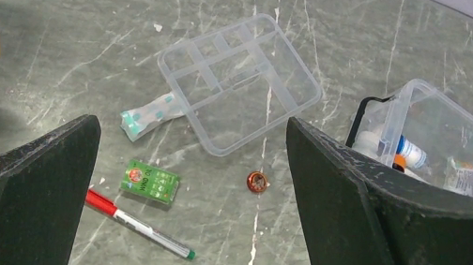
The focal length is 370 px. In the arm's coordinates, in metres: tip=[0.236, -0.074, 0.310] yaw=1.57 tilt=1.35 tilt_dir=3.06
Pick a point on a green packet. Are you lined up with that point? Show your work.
Green packet: pixel (144, 180)
Spot straight below the gripper: (119, 212)
Offset right in the image ≈ 0.022 m
Offset up in the image ≈ 0.034 m
Image right, in the arm's axes = (cos(yaw), sin(yaw)) = (cos(1.57), sin(1.57)) = (0.001, 1.000)
Image up, in the arm's axes = (-sin(yaw), cos(yaw)) = (-1.000, 0.001)
Move = offset right · image right + offset up · image up = 0.022 · (0.001, 1.000) + 0.034 · (-1.000, 0.001) = (-0.034, 0.022) m
Goal = tip + move = (0.236, -0.074) + (-0.034, 0.022) = (0.202, -0.052) m
Length of the move = √((-0.034)² + 0.022²) = 0.040 m
Lined up (within 0.02 m)? 0.040 ≥ 0.02, so no
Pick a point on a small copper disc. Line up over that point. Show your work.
Small copper disc: pixel (256, 180)
Spot straight below the gripper: (119, 212)
Offset right in the image ≈ 0.166 m
Offset up in the image ≈ 0.048 m
Image right, in the arm's axes = (cos(yaw), sin(yaw)) = (cos(1.57), sin(1.57)) = (0.001, 1.000)
Image up, in the arm's axes = (-sin(yaw), cos(yaw)) = (-1.000, 0.001)
Move = offset right · image right + offset up · image up = 0.166 · (0.001, 1.000) + 0.048 · (-1.000, 0.001) = (-0.048, 0.166) m
Goal = tip + move = (0.236, -0.074) + (-0.048, 0.166) = (0.188, 0.092) m
Length of the move = √((-0.048)² + 0.166²) = 0.173 m
Lined up already (within 0.02 m)? 0.173 ≥ 0.02, so no
